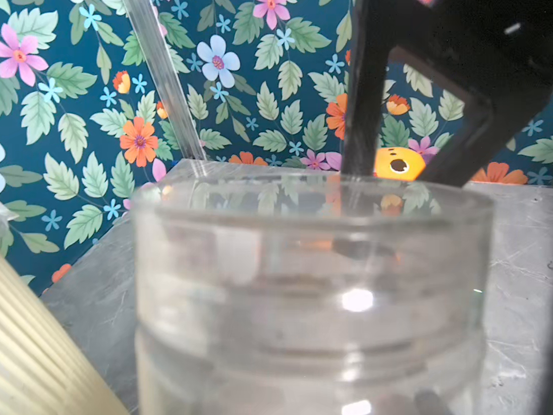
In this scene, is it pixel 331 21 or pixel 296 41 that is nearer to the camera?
pixel 331 21

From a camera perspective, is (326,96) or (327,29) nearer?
(327,29)

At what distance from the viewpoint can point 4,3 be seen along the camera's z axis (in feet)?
1.58

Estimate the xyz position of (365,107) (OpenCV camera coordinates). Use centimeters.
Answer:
(2.7, -2.9, 10.0)

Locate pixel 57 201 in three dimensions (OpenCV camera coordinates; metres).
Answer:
(-0.332, -0.009, 0.565)

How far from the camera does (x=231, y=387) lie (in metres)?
0.07

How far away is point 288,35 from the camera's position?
0.56 m

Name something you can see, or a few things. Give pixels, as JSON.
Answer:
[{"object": "wider jar", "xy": [309, 348]}]

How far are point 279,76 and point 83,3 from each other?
0.32 m

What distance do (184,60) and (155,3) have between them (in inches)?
3.82

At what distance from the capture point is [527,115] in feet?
0.33

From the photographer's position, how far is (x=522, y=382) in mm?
300

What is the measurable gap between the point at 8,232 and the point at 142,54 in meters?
0.35

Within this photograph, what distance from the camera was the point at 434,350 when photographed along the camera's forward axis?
71 mm

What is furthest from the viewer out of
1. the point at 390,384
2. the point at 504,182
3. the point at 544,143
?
the point at 504,182

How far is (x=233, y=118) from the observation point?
0.71m

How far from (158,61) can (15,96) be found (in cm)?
24.8

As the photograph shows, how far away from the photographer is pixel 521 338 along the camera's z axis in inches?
13.00
